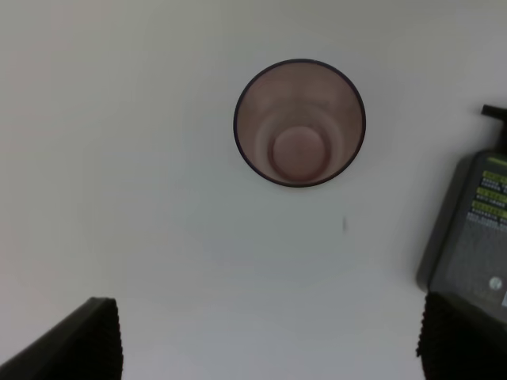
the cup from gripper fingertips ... 9.6 in
